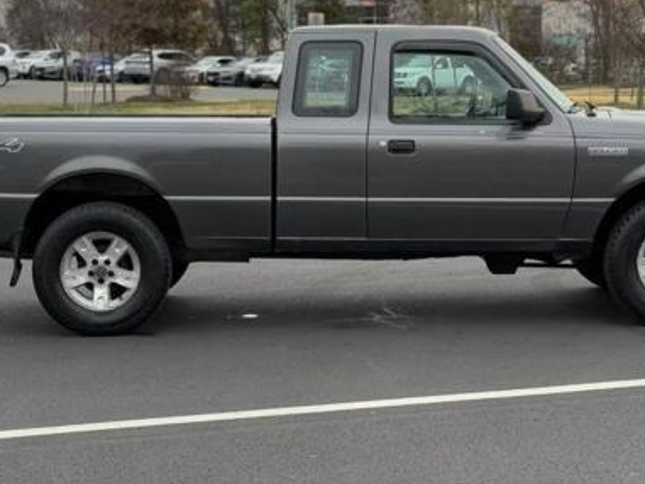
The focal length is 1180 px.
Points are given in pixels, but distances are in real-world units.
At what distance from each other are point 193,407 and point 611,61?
31.3 m

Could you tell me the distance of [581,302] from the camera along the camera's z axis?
8295 mm

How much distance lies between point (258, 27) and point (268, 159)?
70.0 metres

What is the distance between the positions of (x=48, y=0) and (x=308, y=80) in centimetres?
4056

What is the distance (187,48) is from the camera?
40225 millimetres

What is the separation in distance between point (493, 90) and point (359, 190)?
3.47 feet

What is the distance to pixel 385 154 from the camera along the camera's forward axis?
725cm

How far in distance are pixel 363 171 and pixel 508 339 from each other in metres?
1.36

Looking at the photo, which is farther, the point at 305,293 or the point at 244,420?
the point at 305,293

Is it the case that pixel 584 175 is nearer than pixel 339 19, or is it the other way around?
pixel 584 175

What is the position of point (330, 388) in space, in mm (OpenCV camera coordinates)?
(45, 759, 6163)

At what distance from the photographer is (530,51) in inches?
2197

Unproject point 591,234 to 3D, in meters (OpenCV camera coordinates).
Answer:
(1.69, -0.05, 7.36)

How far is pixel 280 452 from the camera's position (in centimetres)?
514

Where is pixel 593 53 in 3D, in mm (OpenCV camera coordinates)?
(10408, -7247, 44825)

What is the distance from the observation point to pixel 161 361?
6.81 meters

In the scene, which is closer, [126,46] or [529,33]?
[126,46]

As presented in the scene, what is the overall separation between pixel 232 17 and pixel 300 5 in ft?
20.5

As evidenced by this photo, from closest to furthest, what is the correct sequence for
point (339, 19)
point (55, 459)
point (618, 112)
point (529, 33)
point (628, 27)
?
1. point (55, 459)
2. point (618, 112)
3. point (628, 27)
4. point (529, 33)
5. point (339, 19)

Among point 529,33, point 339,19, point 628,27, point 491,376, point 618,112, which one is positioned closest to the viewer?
point 491,376

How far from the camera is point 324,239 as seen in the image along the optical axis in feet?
24.2

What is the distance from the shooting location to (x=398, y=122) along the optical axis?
731 cm

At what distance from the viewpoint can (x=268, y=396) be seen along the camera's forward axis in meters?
6.02
